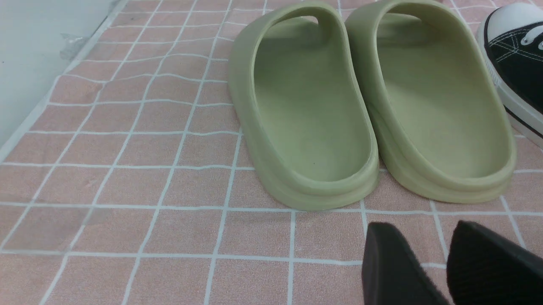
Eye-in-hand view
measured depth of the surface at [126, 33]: 18.6 inches.
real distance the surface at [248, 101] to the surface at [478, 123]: 6.7 inches.
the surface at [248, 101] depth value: 11.2 inches.
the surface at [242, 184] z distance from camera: 11.2 inches.
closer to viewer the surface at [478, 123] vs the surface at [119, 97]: The surface at [478, 123].
